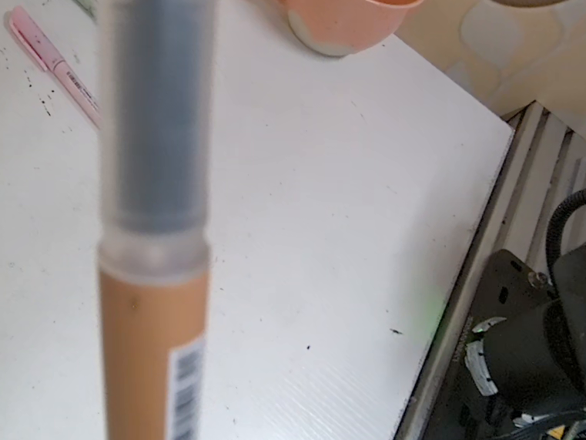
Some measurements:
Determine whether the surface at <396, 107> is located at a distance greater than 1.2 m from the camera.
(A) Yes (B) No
B
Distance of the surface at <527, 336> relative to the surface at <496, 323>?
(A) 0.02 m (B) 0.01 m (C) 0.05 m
C
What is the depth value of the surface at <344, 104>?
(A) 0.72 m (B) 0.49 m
B
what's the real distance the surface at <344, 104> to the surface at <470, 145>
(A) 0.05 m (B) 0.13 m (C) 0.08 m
B
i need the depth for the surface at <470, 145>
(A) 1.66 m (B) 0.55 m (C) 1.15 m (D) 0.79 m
B
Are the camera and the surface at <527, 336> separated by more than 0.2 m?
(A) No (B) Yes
B
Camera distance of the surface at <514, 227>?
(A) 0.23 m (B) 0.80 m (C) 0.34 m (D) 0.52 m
D
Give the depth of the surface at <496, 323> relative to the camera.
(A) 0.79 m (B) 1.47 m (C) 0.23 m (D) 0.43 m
D
